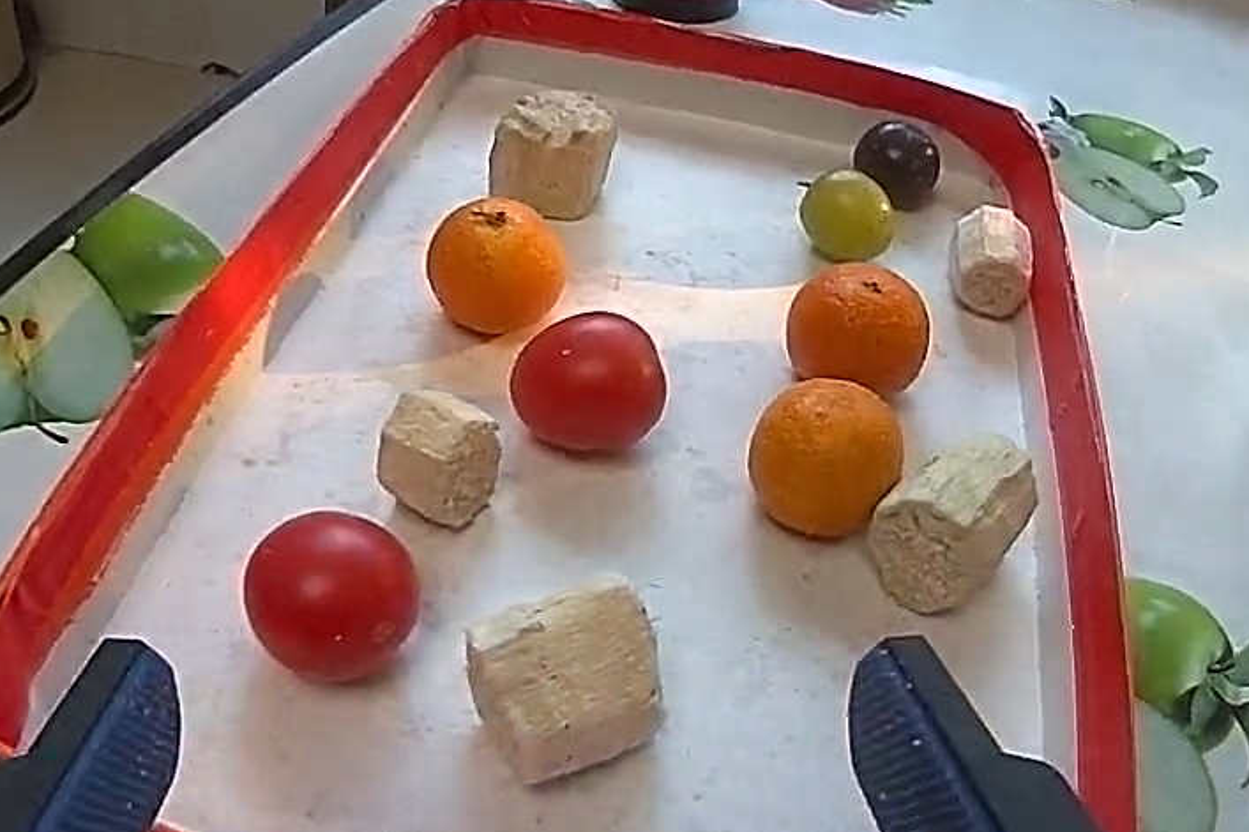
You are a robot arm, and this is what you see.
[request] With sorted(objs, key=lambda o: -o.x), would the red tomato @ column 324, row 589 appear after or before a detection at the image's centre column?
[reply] after
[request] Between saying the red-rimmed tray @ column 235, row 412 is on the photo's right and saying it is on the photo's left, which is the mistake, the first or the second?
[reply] the first
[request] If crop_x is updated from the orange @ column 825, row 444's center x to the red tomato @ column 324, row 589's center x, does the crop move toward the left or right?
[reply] left
